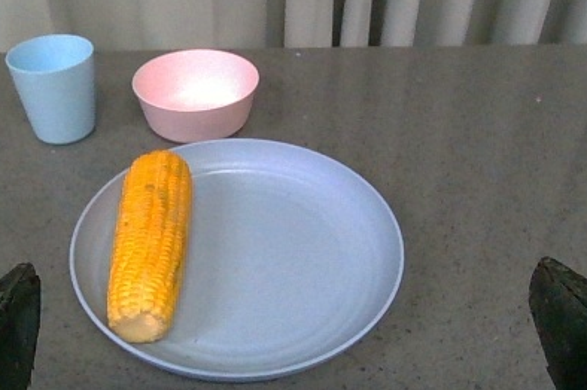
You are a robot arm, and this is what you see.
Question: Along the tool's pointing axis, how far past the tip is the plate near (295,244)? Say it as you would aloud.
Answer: twenty-six centimetres

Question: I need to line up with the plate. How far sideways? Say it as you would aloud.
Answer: right by four centimetres

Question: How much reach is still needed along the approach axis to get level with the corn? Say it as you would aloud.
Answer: twenty-one centimetres

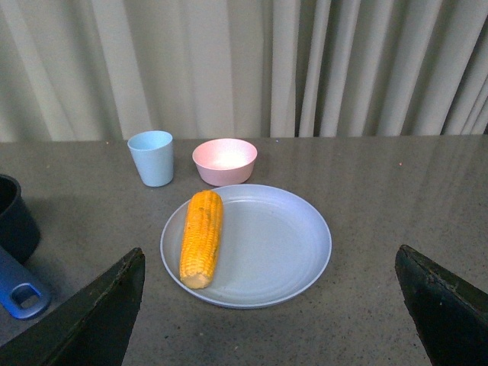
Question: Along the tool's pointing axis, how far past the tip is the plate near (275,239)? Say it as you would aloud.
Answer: twenty-six centimetres

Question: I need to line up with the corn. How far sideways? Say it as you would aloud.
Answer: left by six centimetres

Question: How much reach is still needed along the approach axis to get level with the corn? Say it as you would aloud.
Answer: twenty-one centimetres

